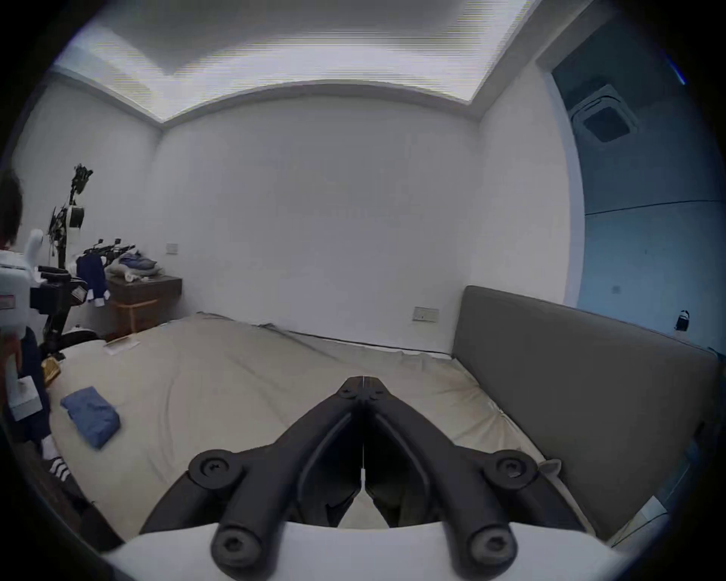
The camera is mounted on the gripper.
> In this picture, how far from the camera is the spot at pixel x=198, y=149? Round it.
1.3 m
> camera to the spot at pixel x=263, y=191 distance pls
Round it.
1.3 m
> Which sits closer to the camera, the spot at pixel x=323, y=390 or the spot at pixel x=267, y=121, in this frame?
the spot at pixel x=323, y=390
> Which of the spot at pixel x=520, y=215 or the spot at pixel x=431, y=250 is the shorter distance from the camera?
the spot at pixel x=520, y=215
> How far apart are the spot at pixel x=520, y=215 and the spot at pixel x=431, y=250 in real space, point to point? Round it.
0.6 m
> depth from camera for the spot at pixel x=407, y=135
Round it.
1.3 m
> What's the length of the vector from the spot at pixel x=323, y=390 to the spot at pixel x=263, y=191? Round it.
1.4 m
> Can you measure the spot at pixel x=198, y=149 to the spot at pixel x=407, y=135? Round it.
1.8 m
